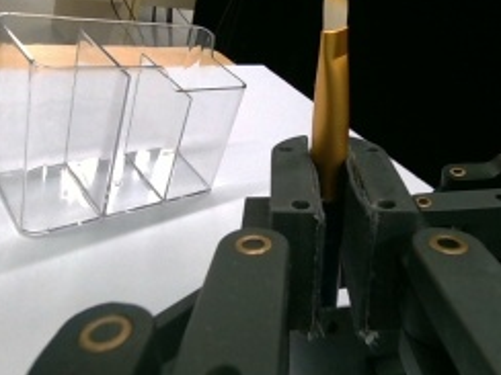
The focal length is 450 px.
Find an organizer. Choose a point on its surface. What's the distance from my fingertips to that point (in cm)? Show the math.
Where the fingertips would meet: pixel (320, 175), depth ≈ 11.2 cm
Organizer: pixel (118, 93), depth ≈ 21.7 cm
Forward = object depth - fingertip depth = 21.7 - 11.2 = 10.5 cm
Right of the fingertips ≈ -8.8 cm
Down from the fingertips ≈ -3.4 cm
Total distance = √(forward² + right² + down²) = √(10.5² + (-8.8)² + (-3.4)²) = 14.1 cm
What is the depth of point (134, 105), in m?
0.23
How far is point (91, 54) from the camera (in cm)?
25.1
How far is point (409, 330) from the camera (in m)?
0.07
